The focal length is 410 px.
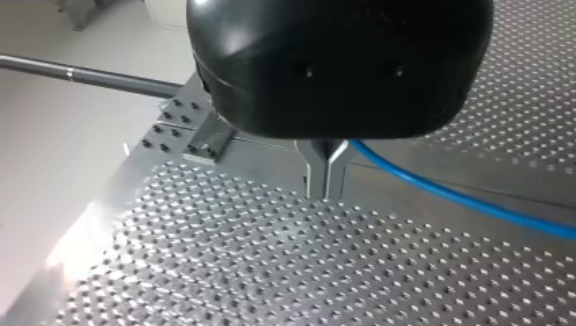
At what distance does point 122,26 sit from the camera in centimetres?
214.1

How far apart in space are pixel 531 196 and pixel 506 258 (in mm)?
94

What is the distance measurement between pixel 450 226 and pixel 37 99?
2.049 metres

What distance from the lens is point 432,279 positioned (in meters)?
0.423

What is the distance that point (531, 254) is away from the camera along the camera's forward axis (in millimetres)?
430

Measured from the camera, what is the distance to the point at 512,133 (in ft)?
1.773

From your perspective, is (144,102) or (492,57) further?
(144,102)

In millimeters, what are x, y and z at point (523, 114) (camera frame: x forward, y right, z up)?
(561, 312, 83)

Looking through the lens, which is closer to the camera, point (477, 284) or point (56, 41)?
point (477, 284)

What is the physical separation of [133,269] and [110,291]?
0.031 m

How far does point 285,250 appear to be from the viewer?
0.460m

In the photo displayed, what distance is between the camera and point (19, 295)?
1.484ft

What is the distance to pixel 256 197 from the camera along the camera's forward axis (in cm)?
51.1

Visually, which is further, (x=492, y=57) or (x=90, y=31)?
(x=90, y=31)

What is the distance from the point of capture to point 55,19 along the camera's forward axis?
2.257m

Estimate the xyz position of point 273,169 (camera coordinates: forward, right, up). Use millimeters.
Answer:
(537, -25, 9)

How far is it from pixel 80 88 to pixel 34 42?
1.536 feet
